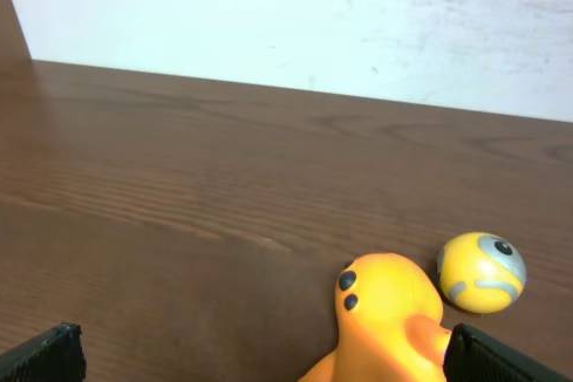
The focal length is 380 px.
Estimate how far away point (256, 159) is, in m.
0.437
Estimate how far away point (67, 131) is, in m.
0.477
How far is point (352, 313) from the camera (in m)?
0.221
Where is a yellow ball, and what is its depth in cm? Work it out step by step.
Location: (479, 261)
Opposite edges: (482, 232), (482, 312)
Apparent span = 312 - 232 = 80 px
Actual span: about 5.6 cm
Distance from the camera = focal length * actual span / apparent span = 380 * 5.6 / 80 = 26.6 cm
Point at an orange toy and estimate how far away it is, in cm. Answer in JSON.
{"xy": [380, 374], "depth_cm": 18.8}
